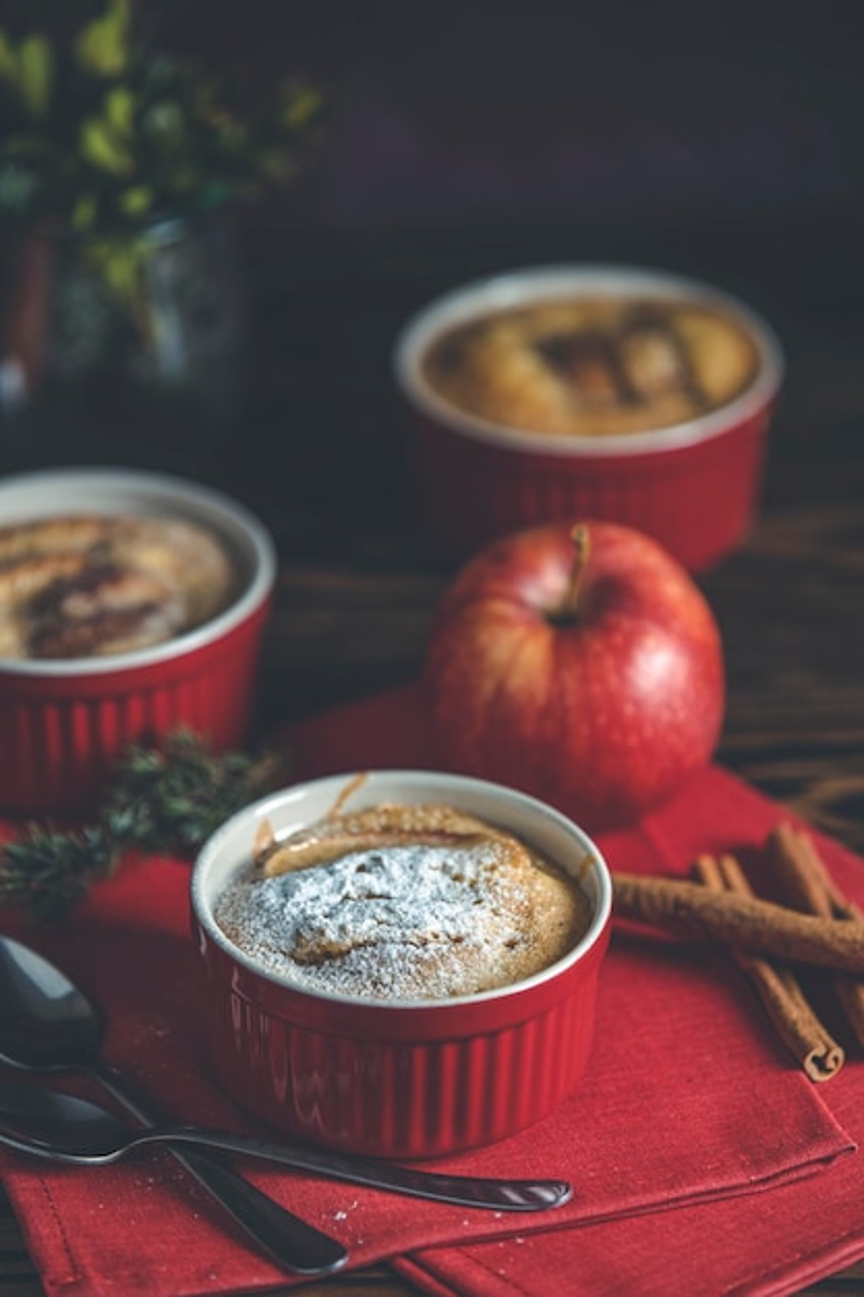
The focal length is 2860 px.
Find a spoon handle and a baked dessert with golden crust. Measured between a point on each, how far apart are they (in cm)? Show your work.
Spoon handle: at (380, 1171), depth ≈ 59.5 cm
Baked dessert with golden crust: at (400, 904), depth ≈ 61.7 cm
Gap in the image plane ≈ 5.4 cm
Depth gap = 61.7 − 59.5 = 2.2 cm
Distance = √(gap in the image plane² + depth gap²) = √(5.4² + 2.2²) = 5.8 cm
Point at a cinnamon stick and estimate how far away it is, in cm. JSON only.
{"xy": [775, 985], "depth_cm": 65.1}
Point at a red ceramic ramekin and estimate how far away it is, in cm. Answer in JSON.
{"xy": [415, 1041], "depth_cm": 58.9}
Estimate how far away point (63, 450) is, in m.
0.836
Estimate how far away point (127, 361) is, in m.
0.820
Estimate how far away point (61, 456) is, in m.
0.838
